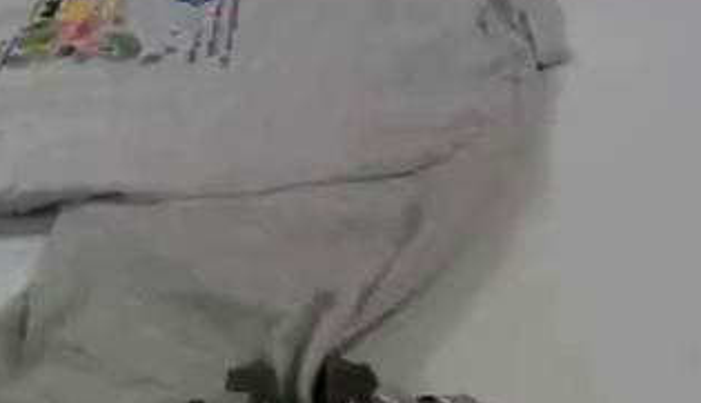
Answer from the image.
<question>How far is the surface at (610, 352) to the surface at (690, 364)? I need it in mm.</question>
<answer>approx. 27 mm</answer>
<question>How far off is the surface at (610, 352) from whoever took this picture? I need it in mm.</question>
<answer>approx. 275 mm</answer>
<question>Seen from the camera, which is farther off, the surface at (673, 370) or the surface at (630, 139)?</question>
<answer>the surface at (630, 139)</answer>
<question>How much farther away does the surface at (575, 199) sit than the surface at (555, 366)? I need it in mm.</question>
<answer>approx. 65 mm</answer>
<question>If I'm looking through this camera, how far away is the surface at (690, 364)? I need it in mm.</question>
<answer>approx. 272 mm</answer>
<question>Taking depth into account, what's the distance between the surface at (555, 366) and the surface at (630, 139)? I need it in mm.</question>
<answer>approx. 143 mm</answer>
